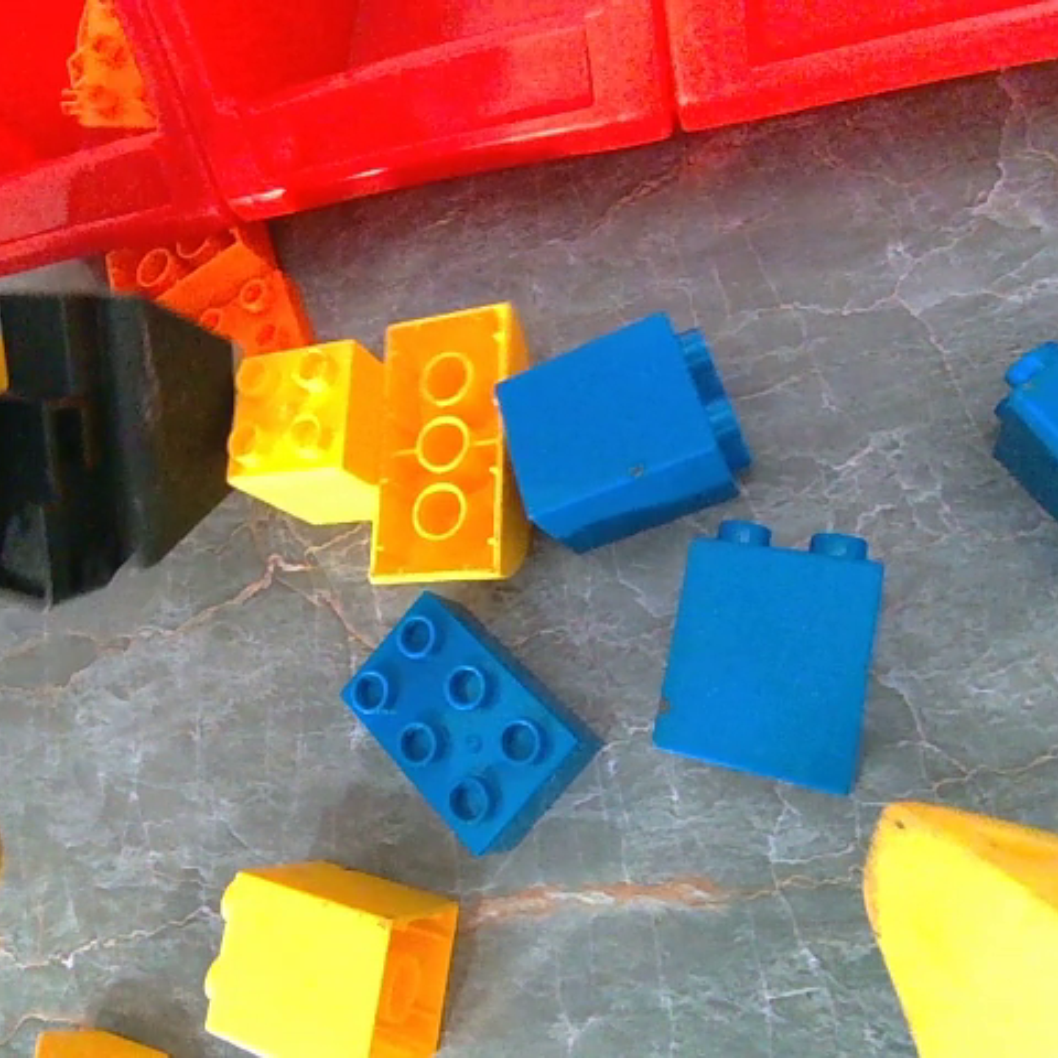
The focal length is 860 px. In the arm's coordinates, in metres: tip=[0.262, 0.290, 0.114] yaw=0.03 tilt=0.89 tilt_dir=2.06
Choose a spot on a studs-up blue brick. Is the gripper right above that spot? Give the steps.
Studs-up blue brick: pixel (470, 726)
Where the gripper would land: (663, 824)
Error right in the image: about -0.033 m
Error up in the image: about 0.019 m
Image right, in the arm's axes = (cos(yaw), sin(yaw)) = (cos(0.03), sin(0.03)) = (1.000, 0.030)
Image up, in the arm's axes = (-sin(yaw), cos(yaw)) = (-0.030, 1.000)
Move = error right * image right + error up * image up = -0.033 * (1.000, 0.030) + 0.019 * (-0.030, 1.000) = (-0.034, 0.018) m
New position = tip + move = (0.262, 0.290) + (-0.034, 0.018) = (0.228, 0.308) m
Length of the move = sqrt((-0.034)^2 + 0.018^2) = 0.038 m
Lined up (within 0.02 m)? 0.038 >= 0.02, so no
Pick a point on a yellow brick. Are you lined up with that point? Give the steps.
Yellow brick: pixel (331, 964)
Where the gripper would land: (663, 824)
Error right in the image: about -0.058 m
Error up in the image: about -0.025 m
Image right, in the arm's axes = (cos(yaw), sin(yaw)) = (cos(0.03), sin(0.03)) = (1.000, 0.030)
Image up, in the arm's axes = (-sin(yaw), cos(yaw)) = (-0.030, 1.000)
Move = error right * image right + error up * image up = -0.058 * (1.000, 0.030) + (-0.025) * (-0.030, 1.000) = (-0.057, -0.027) m
New position = tip + move = (0.262, 0.290) + (-0.057, -0.027) = (0.205, 0.263) m
Length of the move = sqrt((-0.057)^2 + (-0.027)^2) = 0.063 m
Lined up (within 0.02 m)? 0.063 >= 0.02, so no
